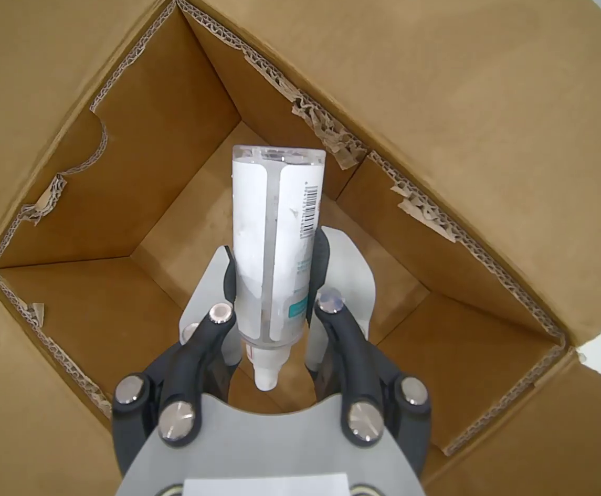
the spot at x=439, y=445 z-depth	6.8 in
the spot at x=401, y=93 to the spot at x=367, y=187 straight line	2.5 in
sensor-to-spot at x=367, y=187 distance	6.9 in
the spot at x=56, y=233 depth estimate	7.1 in
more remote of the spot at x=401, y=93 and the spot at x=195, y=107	the spot at x=195, y=107
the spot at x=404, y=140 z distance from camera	5.0 in
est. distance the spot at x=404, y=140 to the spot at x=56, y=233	10.0 in
